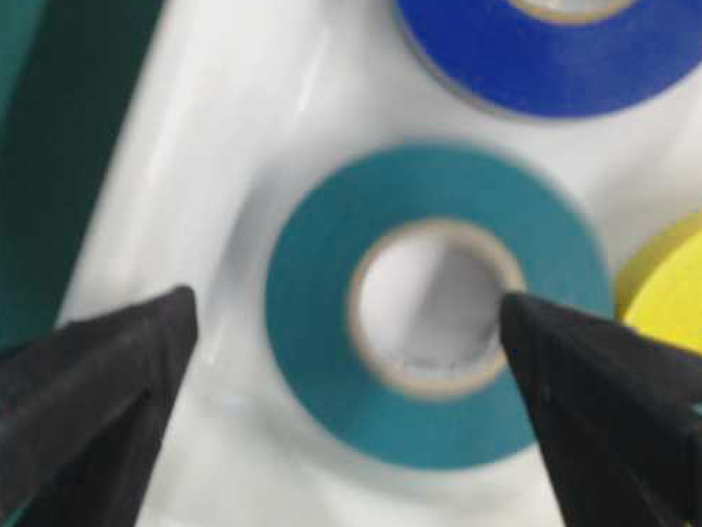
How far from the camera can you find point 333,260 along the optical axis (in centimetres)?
18.7

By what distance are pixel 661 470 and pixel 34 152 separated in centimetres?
15.8

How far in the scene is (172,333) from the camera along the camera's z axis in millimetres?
151

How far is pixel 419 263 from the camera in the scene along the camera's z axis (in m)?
0.204

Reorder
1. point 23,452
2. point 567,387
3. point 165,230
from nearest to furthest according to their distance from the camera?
point 23,452 → point 567,387 → point 165,230

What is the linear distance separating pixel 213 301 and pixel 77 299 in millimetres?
43

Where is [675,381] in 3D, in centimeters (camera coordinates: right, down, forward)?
(3.8, 1.4, 10.8)

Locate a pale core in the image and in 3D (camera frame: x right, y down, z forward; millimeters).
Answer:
(436,308), at (19, 10, 205)

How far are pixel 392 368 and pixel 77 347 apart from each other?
7.8cm

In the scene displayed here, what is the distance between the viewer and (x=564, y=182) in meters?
0.203

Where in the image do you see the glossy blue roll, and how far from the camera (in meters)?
(570, 31), 0.181 meters

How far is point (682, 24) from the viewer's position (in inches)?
7.11

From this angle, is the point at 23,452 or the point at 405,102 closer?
the point at 23,452

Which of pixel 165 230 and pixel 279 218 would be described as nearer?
pixel 165 230

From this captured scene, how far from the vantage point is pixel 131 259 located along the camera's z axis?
0.172 meters

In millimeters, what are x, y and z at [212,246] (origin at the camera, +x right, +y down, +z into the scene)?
(-31, -4, 203)

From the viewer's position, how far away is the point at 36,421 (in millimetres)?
102

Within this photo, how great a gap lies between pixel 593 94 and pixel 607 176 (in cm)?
2.7

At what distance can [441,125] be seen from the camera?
20.2cm
